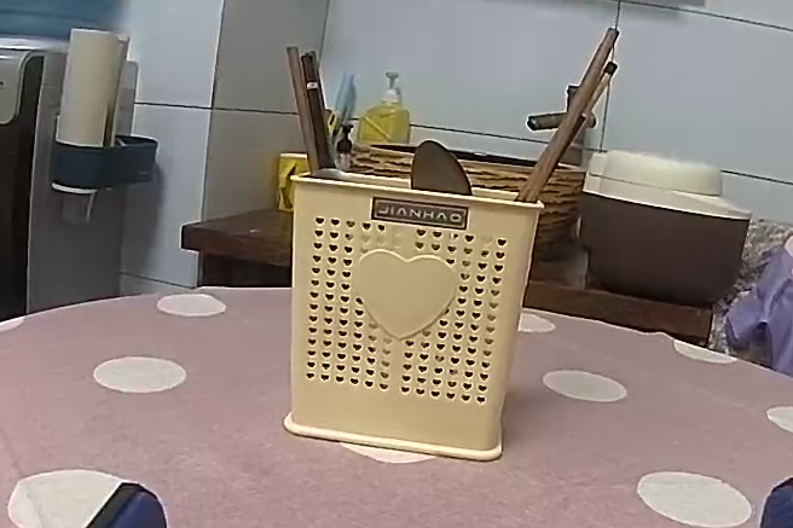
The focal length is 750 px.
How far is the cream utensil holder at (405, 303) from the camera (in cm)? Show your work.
Physical size ≈ 13.1 cm
Opposite edges: (292, 299), (517, 330)
Size in the image = √((517 − 292)² + (330 − 299)²) = 227 px
Distance from the camera = focal length × physical size / size in the image = 750 × 13.1 / 227 = 43.3 cm
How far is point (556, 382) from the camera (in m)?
0.598
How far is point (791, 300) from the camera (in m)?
0.909
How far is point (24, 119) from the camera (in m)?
0.902
